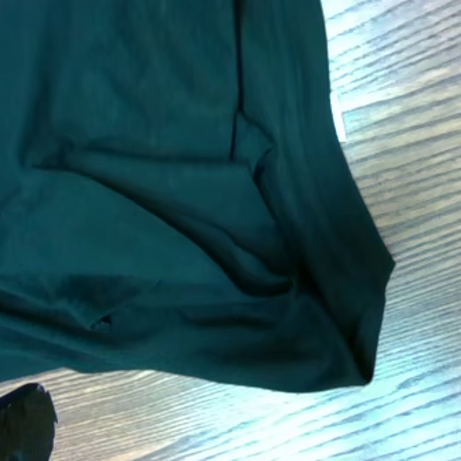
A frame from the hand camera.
fingertips—the black garment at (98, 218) distance (cm)? No need to be exact. Just the number. -> 20
